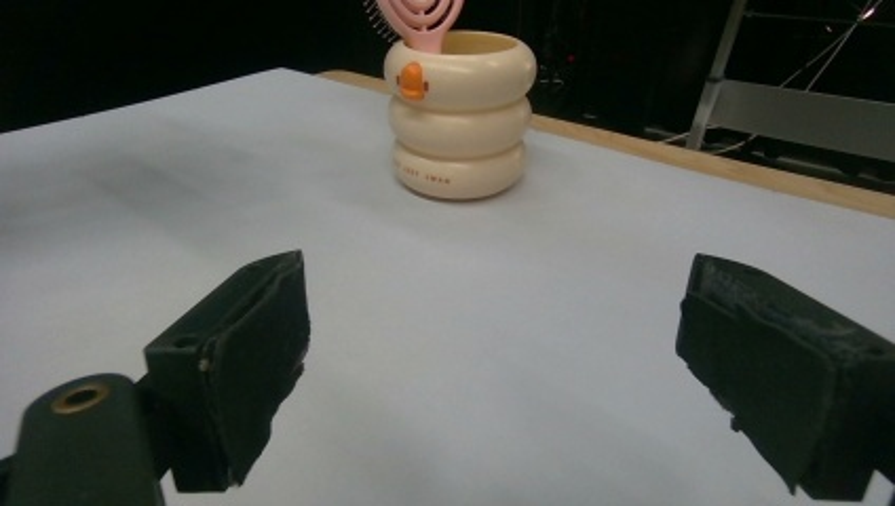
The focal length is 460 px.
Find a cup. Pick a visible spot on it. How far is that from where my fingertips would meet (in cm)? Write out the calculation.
Where the fingertips would meet: at (483, 279), depth ≈ 11.2 cm
Cup: at (461, 117), depth ≈ 29.2 cm
Forward = object depth - fingertip depth = 29.2 - 11.2 = 18.0 cm
Right of the fingertips ≈ 0.0 cm
Down from the fingertips ≈ -9.3 cm
Total distance = sqrt(forward^2 + right^2 + down^2) = sqrt(18.0^2 + 0.0^2 + (-9.3)^2) = 20.3 cm
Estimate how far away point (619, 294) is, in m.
0.25
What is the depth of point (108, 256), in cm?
27.6
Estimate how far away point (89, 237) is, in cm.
29.3
